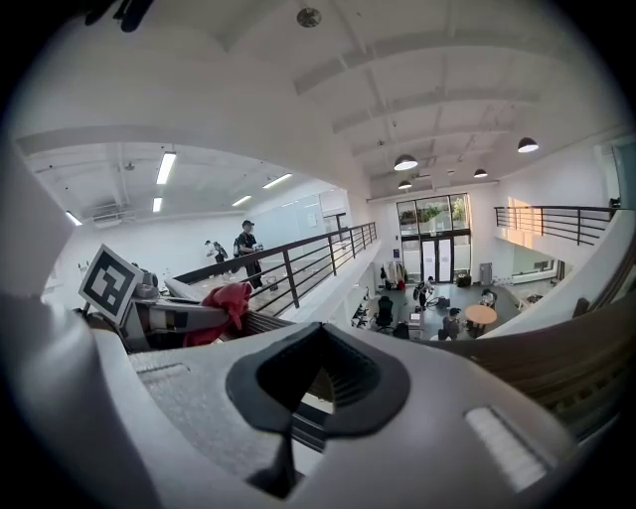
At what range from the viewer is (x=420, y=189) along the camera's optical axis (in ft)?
19.12

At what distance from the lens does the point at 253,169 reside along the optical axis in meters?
4.32

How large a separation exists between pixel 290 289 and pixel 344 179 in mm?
3298

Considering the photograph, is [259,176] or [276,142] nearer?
[276,142]

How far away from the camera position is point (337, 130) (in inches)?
123.22

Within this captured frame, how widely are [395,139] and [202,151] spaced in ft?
17.35

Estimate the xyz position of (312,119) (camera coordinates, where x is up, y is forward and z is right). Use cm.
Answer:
(256.8, 241.9, -22.3)

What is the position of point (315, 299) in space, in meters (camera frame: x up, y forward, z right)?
(-0.732, 2.127, -0.121)

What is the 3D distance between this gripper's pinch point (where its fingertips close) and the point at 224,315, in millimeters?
153

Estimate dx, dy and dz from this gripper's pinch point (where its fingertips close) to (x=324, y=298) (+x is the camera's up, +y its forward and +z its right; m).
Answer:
(-0.663, 2.021, 0.017)

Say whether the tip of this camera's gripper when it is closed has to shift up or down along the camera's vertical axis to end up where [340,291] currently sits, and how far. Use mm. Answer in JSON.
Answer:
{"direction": "down", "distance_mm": 691}

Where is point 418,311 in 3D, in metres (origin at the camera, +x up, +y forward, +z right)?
(-1.932, 4.031, 2.959)

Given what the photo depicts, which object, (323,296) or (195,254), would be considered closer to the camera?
(323,296)

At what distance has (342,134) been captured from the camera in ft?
11.53

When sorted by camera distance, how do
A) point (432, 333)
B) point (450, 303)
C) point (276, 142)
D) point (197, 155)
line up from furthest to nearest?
point (450, 303)
point (432, 333)
point (197, 155)
point (276, 142)

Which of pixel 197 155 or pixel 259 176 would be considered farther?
pixel 259 176

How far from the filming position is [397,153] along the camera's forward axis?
4.54 meters

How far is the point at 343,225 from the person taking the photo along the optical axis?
26.847ft

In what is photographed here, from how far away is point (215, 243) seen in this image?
5.61 m

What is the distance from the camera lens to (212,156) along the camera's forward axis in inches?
118.37

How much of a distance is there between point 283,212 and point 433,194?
21.675ft

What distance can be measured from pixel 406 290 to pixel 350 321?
4.83 meters

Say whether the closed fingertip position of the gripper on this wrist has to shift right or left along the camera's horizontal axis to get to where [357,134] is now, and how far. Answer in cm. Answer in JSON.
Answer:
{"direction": "right", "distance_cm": 93.8}

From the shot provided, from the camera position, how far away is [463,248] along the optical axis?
5.64 meters

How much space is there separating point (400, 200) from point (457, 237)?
327.6 centimetres

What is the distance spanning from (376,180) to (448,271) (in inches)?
226.34

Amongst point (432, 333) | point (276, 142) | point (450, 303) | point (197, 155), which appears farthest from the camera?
point (450, 303)
